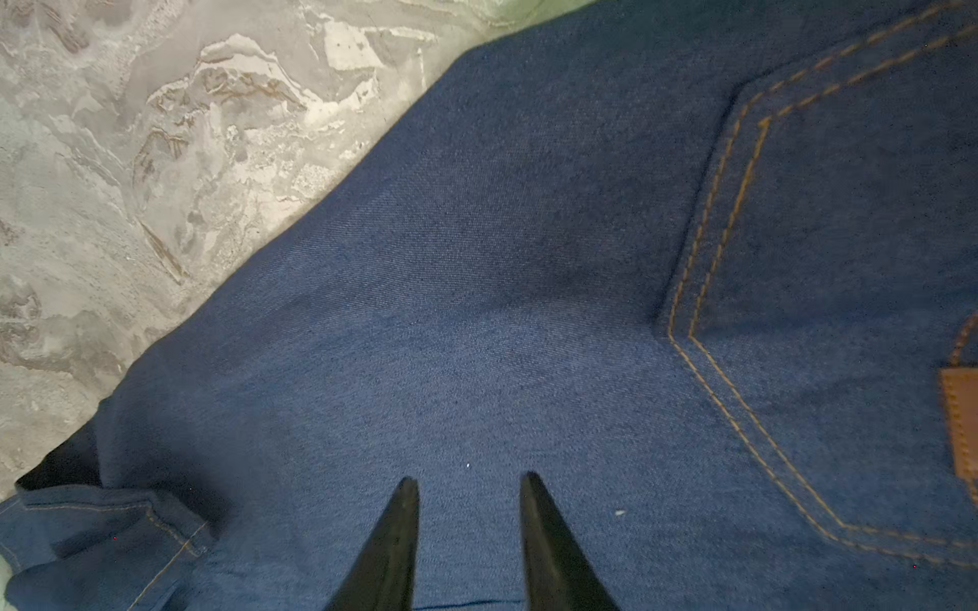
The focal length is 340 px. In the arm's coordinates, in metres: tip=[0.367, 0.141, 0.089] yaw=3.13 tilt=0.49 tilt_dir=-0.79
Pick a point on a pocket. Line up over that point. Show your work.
Pocket: pixel (826, 287)
Spot straight below the gripper: (512, 400)
Error right in the picture ~ 0.095 m
Error up in the picture ~ 0.052 m
Picture right, in the arm's axes = (cos(yaw), sin(yaw)) = (cos(3.13), sin(3.13)) = (-1.000, 0.012)
Picture up, in the arm's axes = (-sin(yaw), cos(yaw)) = (-0.012, -1.000)
Move = error right * picture right + error up * picture up = 0.095 * (-1.000, 0.012) + 0.052 * (-0.012, -1.000) = (-0.096, -0.051) m
New position = tip + move = (0.367, 0.141) + (-0.096, -0.051) = (0.271, 0.090) m
Length of the move = sqrt((-0.096)**2 + (-0.051)**2) = 0.109 m
Lined up already (within 0.02 m)? 0.109 >= 0.02, so no
